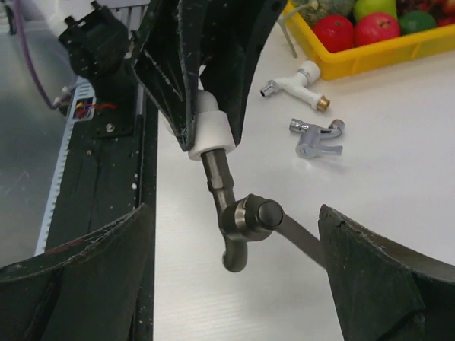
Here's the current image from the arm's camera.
Query: Suppose a toss meant for the small white fitting seen at (214, 132) hit the white plastic elbow fitting seen at (294, 84) instead. Did it go wide to the right or left of the target, as seen by the camera?
Result: right
Query: For the small white fitting seen at (214, 132) to have a smaller x coordinate than the white plastic elbow fitting seen at (294, 84), which way must the x-axis increase across the image: right or left?
Result: right
